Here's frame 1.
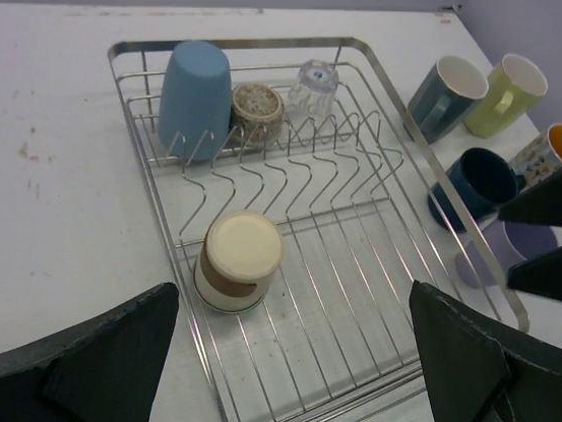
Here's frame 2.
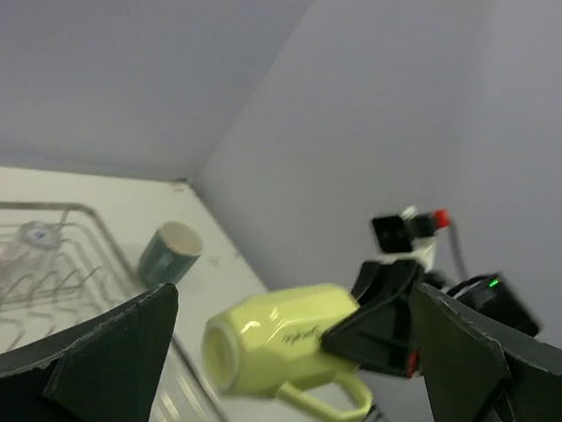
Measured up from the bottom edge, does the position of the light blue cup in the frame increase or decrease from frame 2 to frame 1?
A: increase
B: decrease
A: increase
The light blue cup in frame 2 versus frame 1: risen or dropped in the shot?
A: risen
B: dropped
B: dropped
